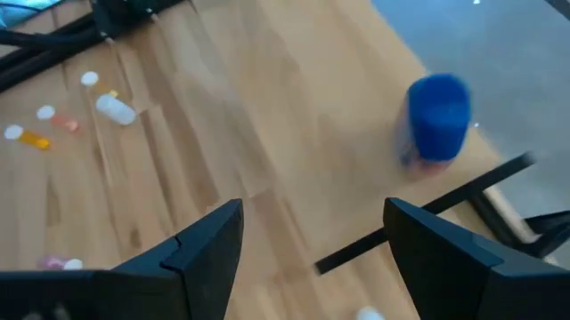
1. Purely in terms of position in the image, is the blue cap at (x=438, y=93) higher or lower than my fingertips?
higher
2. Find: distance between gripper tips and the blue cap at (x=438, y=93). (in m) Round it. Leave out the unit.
0.15
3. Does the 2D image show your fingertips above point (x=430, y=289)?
yes
